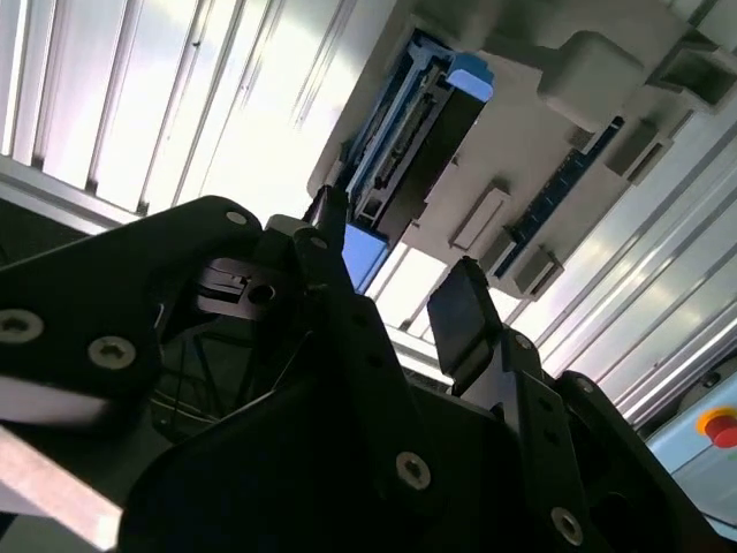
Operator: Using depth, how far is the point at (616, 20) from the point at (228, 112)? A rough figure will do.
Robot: Looks like 0.26 metres.
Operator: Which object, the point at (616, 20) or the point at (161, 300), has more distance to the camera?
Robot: the point at (616, 20)
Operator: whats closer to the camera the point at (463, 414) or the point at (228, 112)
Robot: Closer: the point at (463, 414)
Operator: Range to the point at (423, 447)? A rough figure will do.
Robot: Looks like 0.07 metres.
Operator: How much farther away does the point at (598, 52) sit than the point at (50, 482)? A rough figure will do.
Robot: By about 0.11 metres.
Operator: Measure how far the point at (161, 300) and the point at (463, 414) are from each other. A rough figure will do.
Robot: Roughly 0.06 metres.
